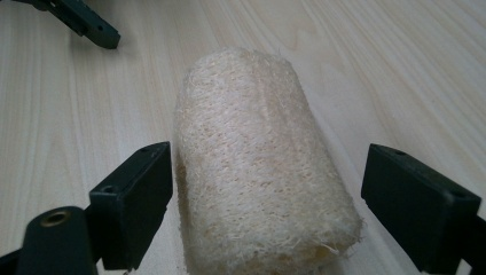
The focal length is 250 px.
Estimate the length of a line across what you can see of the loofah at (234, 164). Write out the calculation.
Physical span: about 5.2 cm
Endpoints: (175, 170), (327, 155)
Span in the image = sqrt((327 - 175)^2 + (170 - 155)^2) = 153 px
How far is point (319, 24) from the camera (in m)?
0.187
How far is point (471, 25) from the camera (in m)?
0.178
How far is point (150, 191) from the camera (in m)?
0.076
